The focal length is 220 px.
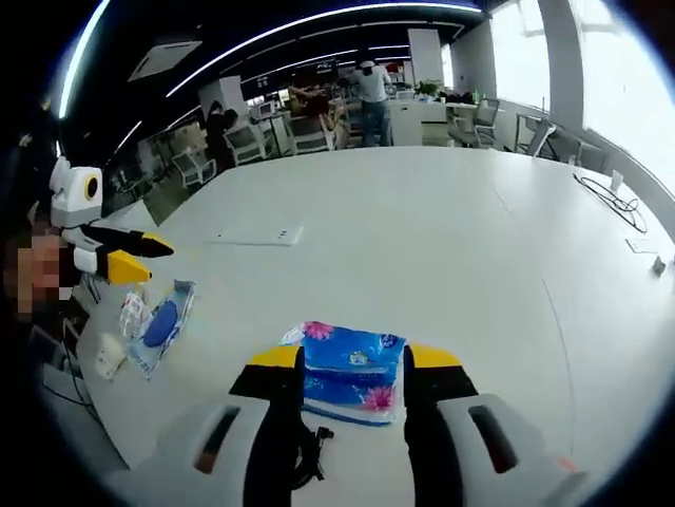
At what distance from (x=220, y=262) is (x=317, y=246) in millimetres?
218

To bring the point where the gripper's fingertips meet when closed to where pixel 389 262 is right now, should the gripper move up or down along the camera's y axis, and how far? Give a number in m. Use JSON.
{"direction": "up", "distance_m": 0.029}

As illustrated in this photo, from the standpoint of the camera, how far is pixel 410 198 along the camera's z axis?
491 mm

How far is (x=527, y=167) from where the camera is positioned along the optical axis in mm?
578

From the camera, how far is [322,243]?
411 millimetres

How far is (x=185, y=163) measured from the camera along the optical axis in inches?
96.91

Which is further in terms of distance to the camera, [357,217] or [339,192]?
[339,192]

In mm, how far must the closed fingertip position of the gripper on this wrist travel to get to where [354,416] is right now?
128

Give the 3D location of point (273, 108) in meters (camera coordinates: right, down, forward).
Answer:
(-1.218, -2.210, 2.933)

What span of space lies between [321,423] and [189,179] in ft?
11.83

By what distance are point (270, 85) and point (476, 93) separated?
124.61 inches

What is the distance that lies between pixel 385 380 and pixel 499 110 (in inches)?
129.28

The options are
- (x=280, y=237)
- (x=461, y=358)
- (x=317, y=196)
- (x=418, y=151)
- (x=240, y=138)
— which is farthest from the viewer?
(x=240, y=138)

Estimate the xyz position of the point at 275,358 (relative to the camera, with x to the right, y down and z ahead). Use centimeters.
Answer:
(-3.2, 4.9, 8.4)

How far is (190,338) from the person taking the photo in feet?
0.90

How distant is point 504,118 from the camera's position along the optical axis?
1933mm

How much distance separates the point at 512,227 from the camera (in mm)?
359

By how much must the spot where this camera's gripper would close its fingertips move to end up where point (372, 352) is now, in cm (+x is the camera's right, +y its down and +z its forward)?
(1.4, 5.9, 9.2)

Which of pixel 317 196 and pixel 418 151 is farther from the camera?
pixel 418 151

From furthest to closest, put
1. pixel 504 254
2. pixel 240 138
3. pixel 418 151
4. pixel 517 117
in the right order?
1. pixel 240 138
2. pixel 517 117
3. pixel 418 151
4. pixel 504 254

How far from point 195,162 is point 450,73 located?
6097 millimetres

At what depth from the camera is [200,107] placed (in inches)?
153.78

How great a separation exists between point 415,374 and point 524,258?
1.171 feet

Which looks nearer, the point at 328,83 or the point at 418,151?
the point at 418,151

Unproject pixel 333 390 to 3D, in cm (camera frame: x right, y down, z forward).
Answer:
(-1.6, 15.0, 19.5)

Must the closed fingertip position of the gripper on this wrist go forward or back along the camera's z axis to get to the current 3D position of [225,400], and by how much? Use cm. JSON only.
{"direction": "back", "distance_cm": 7.7}

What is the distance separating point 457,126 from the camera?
242.5 cm
